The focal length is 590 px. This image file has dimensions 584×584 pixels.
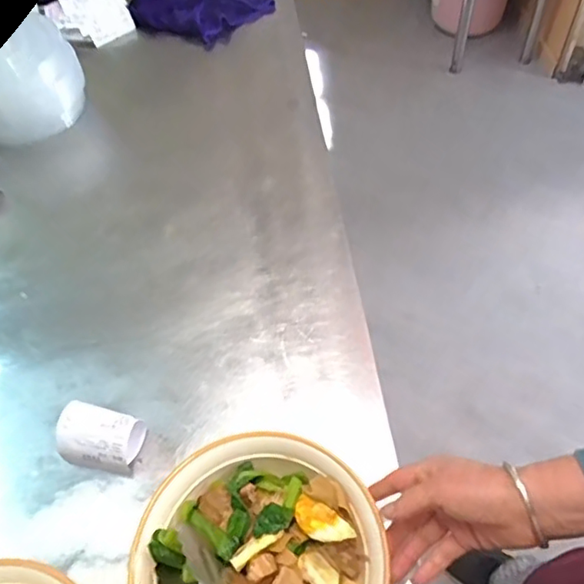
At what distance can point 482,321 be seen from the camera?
1.502 meters

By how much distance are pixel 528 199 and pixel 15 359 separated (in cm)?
144.7

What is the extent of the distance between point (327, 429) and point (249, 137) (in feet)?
1.451

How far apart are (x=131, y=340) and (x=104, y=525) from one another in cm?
21.0

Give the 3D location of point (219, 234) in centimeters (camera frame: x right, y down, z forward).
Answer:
(-9.7, -7.7, 78.5)

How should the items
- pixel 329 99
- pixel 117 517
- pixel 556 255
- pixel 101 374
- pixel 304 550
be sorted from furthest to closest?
pixel 329 99
pixel 556 255
pixel 101 374
pixel 117 517
pixel 304 550

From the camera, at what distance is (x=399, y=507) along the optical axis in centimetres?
48.3

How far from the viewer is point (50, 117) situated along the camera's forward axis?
90.3cm

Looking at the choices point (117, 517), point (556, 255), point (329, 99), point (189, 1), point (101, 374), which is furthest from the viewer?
point (329, 99)

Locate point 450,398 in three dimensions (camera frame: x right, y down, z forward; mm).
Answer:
(364, 243, 1346)

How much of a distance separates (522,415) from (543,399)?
77 mm

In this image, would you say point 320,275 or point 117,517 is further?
point 320,275

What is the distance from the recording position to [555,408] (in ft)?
4.492

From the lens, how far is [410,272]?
154.2cm

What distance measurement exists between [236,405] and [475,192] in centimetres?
125.1

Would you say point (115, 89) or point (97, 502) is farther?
point (115, 89)

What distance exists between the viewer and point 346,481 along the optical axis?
52.6cm

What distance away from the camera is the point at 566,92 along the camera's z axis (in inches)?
74.52

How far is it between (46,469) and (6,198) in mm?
414

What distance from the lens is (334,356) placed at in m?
0.675

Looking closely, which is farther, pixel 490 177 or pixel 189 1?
pixel 490 177

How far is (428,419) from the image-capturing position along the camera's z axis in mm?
1334

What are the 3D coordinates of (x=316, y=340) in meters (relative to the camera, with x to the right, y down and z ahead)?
(0.029, 0.057, 0.690)
